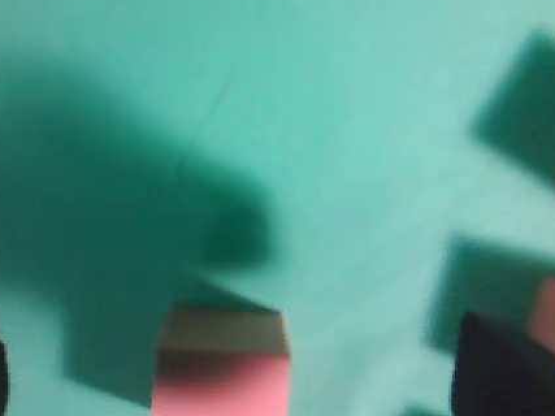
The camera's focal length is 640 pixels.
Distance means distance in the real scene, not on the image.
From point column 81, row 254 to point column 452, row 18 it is 11.5 cm.
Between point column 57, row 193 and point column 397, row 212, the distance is 9.0 cm.
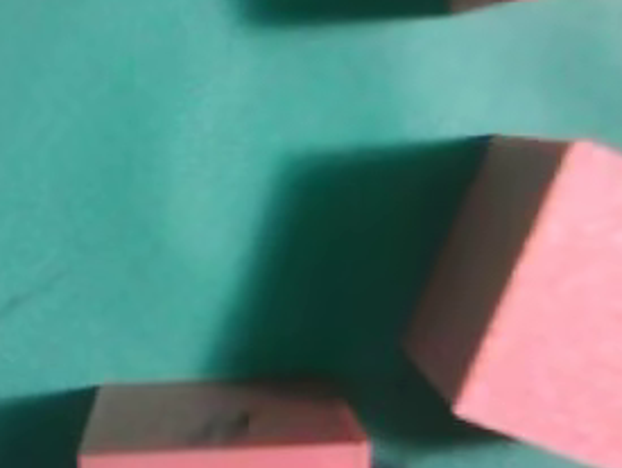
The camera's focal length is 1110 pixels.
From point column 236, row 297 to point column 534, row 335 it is 4.2 cm.
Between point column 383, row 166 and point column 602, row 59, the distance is 3.1 cm.
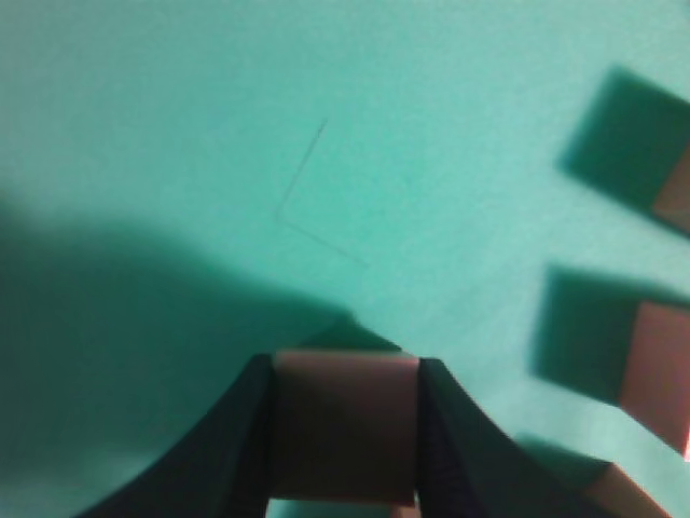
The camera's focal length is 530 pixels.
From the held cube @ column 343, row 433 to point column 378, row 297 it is 4.5 cm.
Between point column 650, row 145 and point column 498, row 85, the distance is 4.3 cm.
